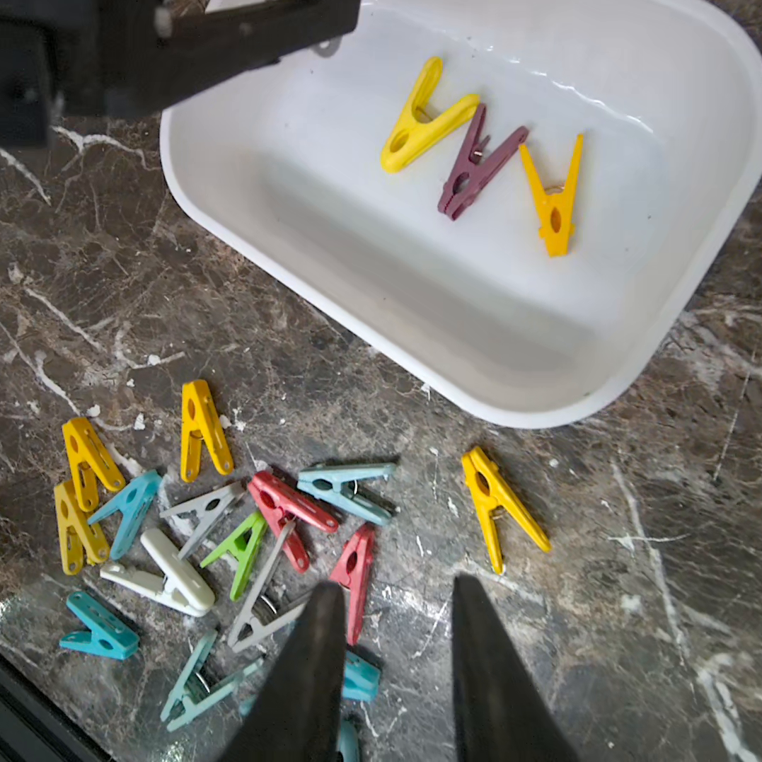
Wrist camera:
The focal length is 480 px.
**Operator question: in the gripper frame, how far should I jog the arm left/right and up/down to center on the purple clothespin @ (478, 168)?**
1.6 inches right and 2.0 inches up.

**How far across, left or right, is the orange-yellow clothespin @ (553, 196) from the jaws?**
2.9 inches right.

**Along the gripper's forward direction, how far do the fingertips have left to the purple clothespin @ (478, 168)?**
7.3 inches.

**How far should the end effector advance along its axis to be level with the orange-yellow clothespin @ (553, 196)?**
6.7 inches.

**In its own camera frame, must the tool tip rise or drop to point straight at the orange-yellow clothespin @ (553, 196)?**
Up.

